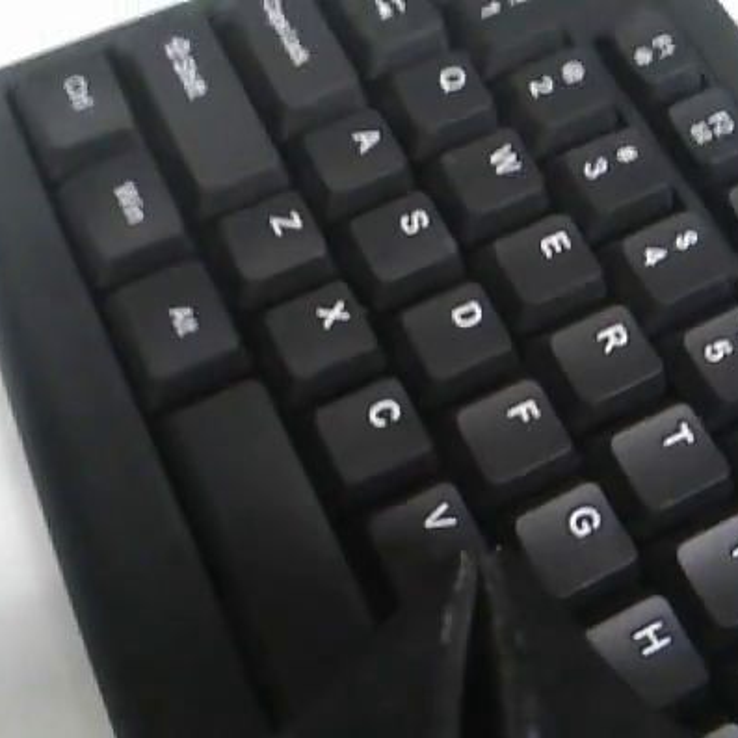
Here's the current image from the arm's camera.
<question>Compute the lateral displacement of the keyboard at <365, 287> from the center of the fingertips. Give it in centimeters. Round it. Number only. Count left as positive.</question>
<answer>2</answer>
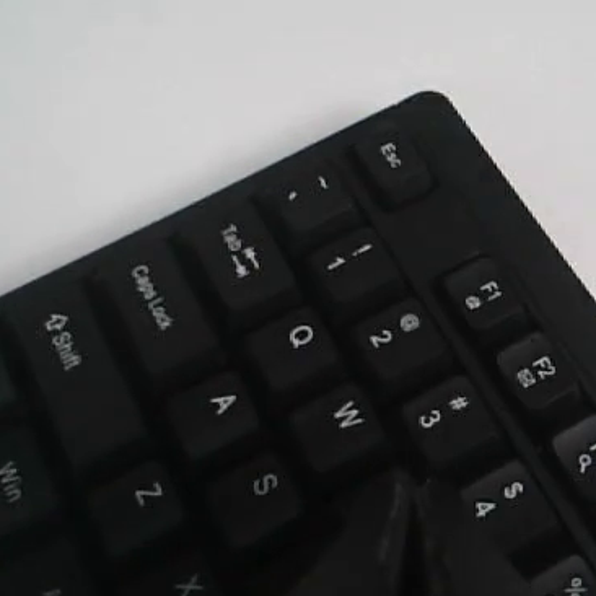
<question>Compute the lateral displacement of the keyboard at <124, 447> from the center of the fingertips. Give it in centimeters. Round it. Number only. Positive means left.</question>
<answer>5</answer>
